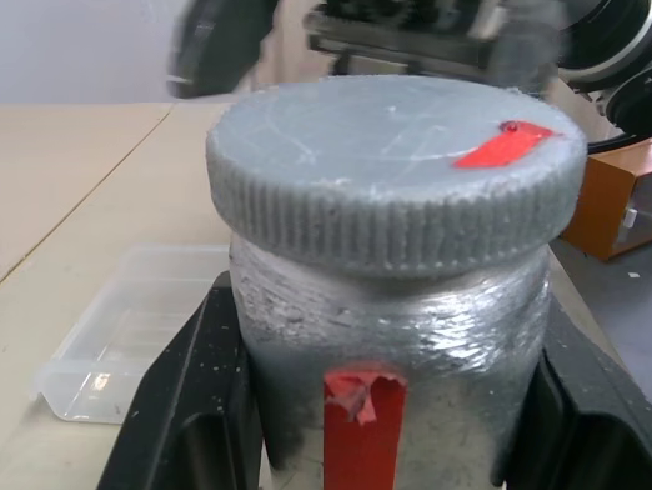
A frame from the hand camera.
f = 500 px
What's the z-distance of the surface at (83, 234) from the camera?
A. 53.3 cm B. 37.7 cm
B
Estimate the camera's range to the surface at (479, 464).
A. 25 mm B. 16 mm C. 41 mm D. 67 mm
D
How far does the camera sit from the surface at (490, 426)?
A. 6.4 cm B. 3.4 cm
A
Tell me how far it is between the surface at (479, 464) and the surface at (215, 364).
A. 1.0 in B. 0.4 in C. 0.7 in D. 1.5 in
D
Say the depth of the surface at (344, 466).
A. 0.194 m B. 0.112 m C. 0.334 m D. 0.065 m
D
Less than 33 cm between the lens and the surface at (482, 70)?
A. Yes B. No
A
